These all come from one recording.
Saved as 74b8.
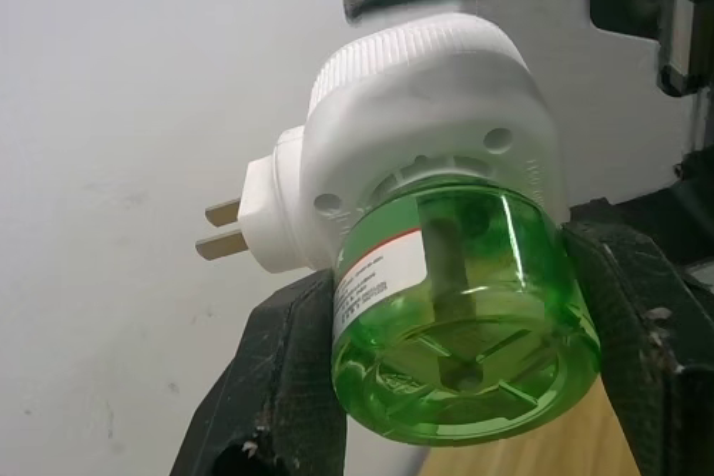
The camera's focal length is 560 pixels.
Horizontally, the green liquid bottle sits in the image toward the right.
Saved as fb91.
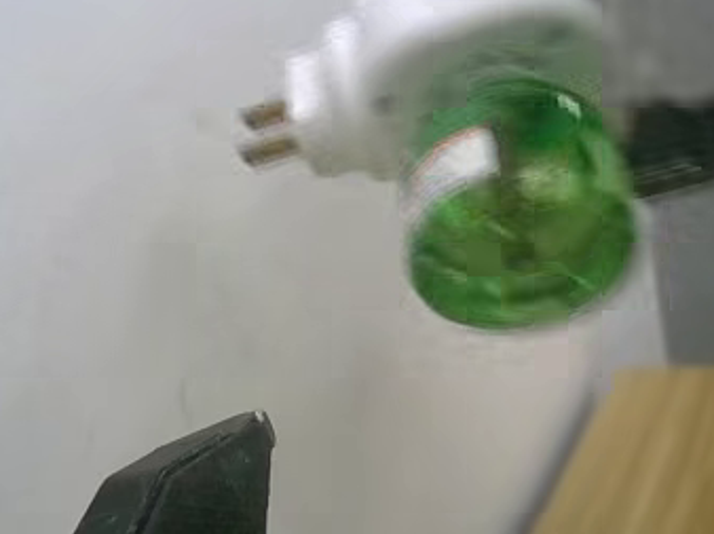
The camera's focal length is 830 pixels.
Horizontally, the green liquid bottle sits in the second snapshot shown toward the right.
